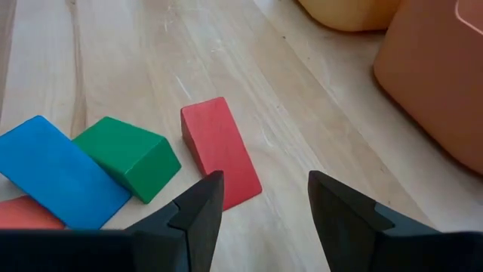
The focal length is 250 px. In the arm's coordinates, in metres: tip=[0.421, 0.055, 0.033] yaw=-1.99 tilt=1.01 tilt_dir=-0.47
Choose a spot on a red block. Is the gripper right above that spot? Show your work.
Red block: at (212, 137)
Where the gripper would land: (256, 212)
Error right in the picture ≈ -0.027 m
Error up in the picture ≈ 0.037 m
Picture right, in the arm's axes = (cos(yaw), sin(yaw)) = (cos(-1.99), sin(-1.99)) = (-0.407, -0.913)
Picture up, in the arm's axes = (-sin(yaw), cos(yaw)) = (0.913, -0.407)
Move = error right × picture right + error up × picture up = -0.027 × (-0.407, -0.913) + 0.037 × (0.913, -0.407) = (0.045, 0.010) m
Target = tip + move = (0.421, 0.055) + (0.045, 0.010) = (0.466, 0.065) m
Distance to move = √(0.045² + 0.010²) = 0.046 m
Lined up (within 0.02 m)? 0.046 ≥ 0.02, so no
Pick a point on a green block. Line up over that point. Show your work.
Green block: at (131, 151)
Where the gripper would land: (256, 212)
Error right in the picture ≈ -0.068 m
Error up in the picture ≈ 0.021 m
Picture right, in the arm's axes = (cos(yaw), sin(yaw)) = (cos(-1.99), sin(-1.99)) = (-0.407, -0.913)
Picture up, in the arm's axes = (-sin(yaw), cos(yaw)) = (0.913, -0.407)
Move = error right × picture right + error up × picture up = -0.068 × (-0.407, -0.913) + 0.021 × (0.913, -0.407) = (0.047, 0.054) m
Target = tip + move = (0.421, 0.055) + (0.047, 0.054) = (0.468, 0.109) m
Distance to move = √(0.047² + 0.054²) = 0.072 m
Lined up to begin with (within 0.02 m)? 0.072 ≥ 0.02, so no
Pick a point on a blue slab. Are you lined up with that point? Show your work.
Blue slab: at (46, 165)
Where the gripper would land: (256, 212)
Error right in the picture ≈ -0.107 m
Error up in the picture ≈ 0.010 m
Picture right, in the arm's axes = (cos(yaw), sin(yaw)) = (cos(-1.99), sin(-1.99)) = (-0.407, -0.913)
Picture up, in the arm's axes = (-sin(yaw), cos(yaw)) = (0.913, -0.407)
Move = error right × picture right + error up × picture up = -0.107 × (-0.407, -0.913) + 0.010 × (0.913, -0.407) = (0.053, 0.094) m
Target = tip + move = (0.421, 0.055) + (0.053, 0.094) = (0.474, 0.149) m
Distance to move = √(0.053² + 0.094²) = 0.108 m
Lined up (within 0.02 m)? 0.108 ≥ 0.02, so no
